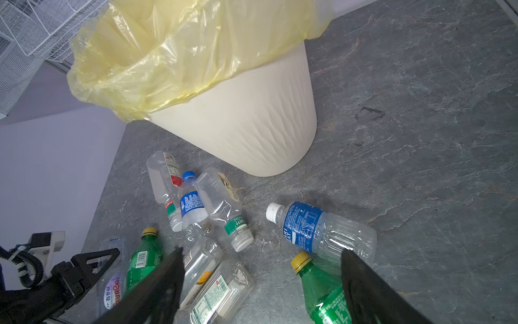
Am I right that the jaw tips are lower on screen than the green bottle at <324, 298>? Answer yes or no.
No.
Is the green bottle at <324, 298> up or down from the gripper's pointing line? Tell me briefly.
Move the gripper down.
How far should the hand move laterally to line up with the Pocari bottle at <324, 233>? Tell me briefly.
Looks like 9.0 cm to the right.
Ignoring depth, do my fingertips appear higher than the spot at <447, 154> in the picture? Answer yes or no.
No.
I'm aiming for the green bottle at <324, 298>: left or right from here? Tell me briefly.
For the green bottle at <324, 298>, it's right.
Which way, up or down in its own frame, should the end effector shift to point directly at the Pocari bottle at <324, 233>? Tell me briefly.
Shift down.
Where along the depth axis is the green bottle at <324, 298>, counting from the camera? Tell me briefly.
The green bottle at <324, 298> sits about 23.0 cm away.
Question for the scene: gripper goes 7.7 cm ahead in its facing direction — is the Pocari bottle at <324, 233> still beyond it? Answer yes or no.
yes
